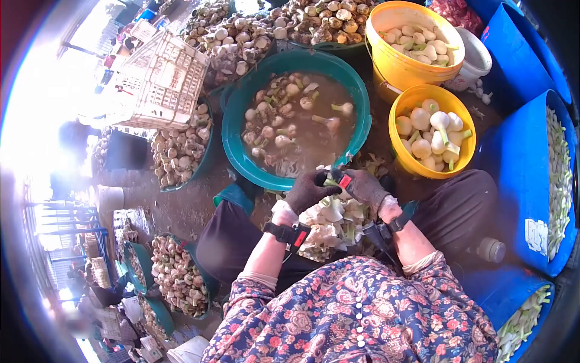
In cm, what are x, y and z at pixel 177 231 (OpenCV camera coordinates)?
(-83.1, 29.7, 100.5)

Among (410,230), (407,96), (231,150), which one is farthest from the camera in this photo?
(231,150)

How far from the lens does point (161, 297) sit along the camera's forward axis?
1.273 m

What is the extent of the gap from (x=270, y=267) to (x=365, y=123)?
1.593 ft

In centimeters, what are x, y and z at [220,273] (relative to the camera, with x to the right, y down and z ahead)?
(-22.1, 23.1, 42.4)

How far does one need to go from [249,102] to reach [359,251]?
72.0 cm

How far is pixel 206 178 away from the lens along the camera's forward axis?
927 millimetres

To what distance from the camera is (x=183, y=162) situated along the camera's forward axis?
0.700m

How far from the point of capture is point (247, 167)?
666 mm

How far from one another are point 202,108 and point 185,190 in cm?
53.7

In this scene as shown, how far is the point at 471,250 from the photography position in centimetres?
46.2

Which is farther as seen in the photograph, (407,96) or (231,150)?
(231,150)

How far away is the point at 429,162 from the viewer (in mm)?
428

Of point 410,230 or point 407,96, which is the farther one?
point 407,96

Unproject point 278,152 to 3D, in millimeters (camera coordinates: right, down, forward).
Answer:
(-90, -126, 671)

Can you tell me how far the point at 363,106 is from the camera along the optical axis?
1.807 ft

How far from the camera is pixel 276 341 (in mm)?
159

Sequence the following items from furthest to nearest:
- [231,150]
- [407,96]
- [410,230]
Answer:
1. [231,150]
2. [407,96]
3. [410,230]

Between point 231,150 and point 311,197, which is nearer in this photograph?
point 311,197

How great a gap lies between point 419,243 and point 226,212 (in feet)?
1.700

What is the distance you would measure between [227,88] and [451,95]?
0.801 metres

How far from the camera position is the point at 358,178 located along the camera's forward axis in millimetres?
383

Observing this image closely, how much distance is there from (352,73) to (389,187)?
1.391ft
